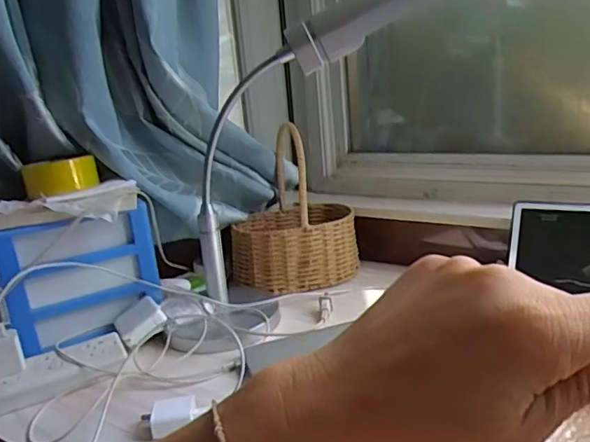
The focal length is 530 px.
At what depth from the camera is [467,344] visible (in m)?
0.17

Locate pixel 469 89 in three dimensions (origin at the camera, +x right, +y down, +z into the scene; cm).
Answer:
(42.4, -32.1, 129.6)

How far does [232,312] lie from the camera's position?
2.636ft

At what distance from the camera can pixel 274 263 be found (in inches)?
34.55

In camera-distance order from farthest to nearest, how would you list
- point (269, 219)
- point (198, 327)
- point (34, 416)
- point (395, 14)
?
point (269, 219)
point (198, 327)
point (395, 14)
point (34, 416)

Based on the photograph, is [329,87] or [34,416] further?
[329,87]

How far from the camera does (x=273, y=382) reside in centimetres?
19.6

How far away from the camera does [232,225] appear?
36.93 inches

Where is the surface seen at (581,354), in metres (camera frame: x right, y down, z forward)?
(0.086, 0.040, 0.160)

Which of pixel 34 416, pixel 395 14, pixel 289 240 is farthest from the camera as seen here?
pixel 289 240

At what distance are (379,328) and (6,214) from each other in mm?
694

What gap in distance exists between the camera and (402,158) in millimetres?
1003

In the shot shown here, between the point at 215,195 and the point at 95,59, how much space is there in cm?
29.3

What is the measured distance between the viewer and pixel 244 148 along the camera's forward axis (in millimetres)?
942

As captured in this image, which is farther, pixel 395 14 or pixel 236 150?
pixel 236 150

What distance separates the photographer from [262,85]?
1093 millimetres

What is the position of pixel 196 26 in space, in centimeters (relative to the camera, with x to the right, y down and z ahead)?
(-17.5, -34.3, 94.0)

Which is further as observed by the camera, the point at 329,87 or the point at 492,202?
the point at 329,87

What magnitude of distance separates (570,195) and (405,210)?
0.28m

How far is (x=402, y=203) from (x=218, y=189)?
349 millimetres

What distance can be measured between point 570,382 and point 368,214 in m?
0.88

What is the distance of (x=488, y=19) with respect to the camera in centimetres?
110.5

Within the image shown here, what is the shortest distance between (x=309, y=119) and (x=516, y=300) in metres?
0.96
